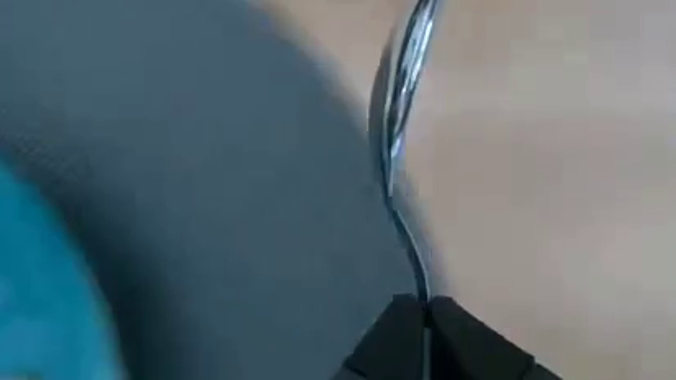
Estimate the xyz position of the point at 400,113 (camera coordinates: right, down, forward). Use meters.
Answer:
(0.019, -0.023, 0.163)

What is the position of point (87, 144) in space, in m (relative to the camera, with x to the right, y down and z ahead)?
(-0.087, -0.015, 0.193)

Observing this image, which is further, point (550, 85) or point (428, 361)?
point (550, 85)

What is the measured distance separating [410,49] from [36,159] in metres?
0.139

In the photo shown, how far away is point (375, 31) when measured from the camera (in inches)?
6.63

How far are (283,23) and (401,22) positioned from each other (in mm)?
39

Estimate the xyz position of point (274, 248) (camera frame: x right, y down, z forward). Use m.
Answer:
(-0.020, 0.018, 0.167)

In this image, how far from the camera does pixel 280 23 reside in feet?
0.585

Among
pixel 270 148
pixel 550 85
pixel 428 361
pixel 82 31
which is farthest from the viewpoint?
pixel 82 31

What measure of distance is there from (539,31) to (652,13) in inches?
1.19

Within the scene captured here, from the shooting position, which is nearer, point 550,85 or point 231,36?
point 550,85

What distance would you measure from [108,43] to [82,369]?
0.112 meters

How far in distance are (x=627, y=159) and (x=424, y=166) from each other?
5.6cm

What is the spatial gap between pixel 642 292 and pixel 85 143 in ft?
0.606

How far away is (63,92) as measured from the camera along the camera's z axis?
20.0 cm

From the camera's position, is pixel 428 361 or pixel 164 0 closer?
pixel 428 361

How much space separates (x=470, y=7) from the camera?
16.1 cm

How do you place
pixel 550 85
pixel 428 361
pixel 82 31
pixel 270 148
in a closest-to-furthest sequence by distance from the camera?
pixel 428 361, pixel 550 85, pixel 270 148, pixel 82 31

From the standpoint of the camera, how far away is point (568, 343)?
140mm

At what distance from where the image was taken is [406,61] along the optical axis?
16.4 cm

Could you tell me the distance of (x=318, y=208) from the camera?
16.5cm

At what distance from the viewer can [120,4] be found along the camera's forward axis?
197 mm

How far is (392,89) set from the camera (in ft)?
0.540
